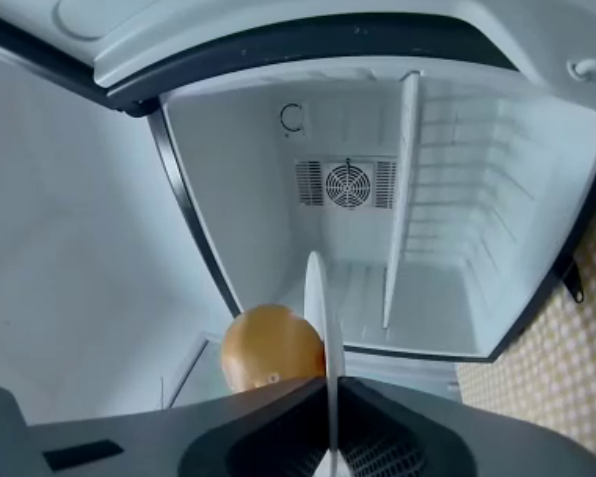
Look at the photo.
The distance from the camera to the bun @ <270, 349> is 11.2 centimetres.
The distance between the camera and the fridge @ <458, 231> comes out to 41.2 centimetres.
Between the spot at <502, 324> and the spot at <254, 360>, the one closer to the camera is the spot at <254, 360>.
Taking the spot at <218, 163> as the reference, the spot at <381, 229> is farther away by 16.9 centimetres.
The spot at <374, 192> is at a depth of 42.3 centimetres.
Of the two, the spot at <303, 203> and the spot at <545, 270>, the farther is the spot at <303, 203>.
